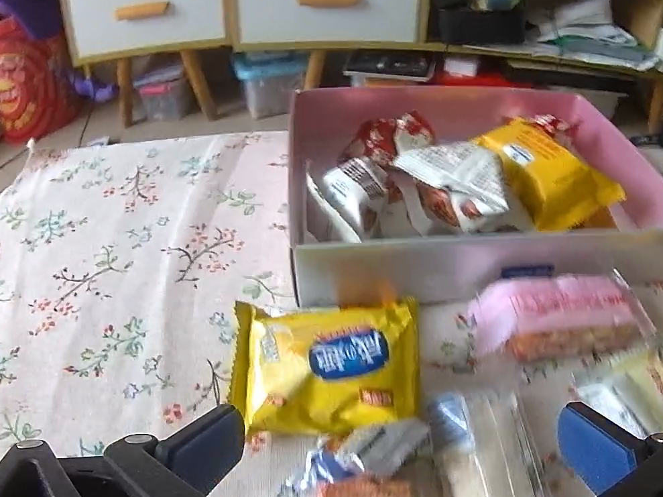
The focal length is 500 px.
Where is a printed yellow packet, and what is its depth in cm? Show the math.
Pixel: (336, 370)
Endpoints: (233, 369), (418, 366)
Size in the image = √((418 − 233)² + (369 − 366)²) = 185 px
True size ≈ 8.2 cm
Distance from the camera = focal length × true size / size in the image = 500 × 8.2 / 185 = 22.2 cm
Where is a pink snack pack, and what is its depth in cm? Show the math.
Pixel: (568, 316)
Endpoints: (557, 277), (564, 358)
Size in the image = √((564 − 557)² + (358 − 277)²) = 81 px
True size ≈ 4.2 cm
Distance from the camera = focal length × true size / size in the image = 500 × 4.2 / 81 = 25.9 cm
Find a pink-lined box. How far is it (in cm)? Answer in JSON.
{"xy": [657, 234], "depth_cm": 26.6}
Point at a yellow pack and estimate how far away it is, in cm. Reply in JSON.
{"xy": [560, 192], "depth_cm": 29.2}
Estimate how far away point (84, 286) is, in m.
0.270
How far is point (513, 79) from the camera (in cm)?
100.6
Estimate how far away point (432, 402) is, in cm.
21.6
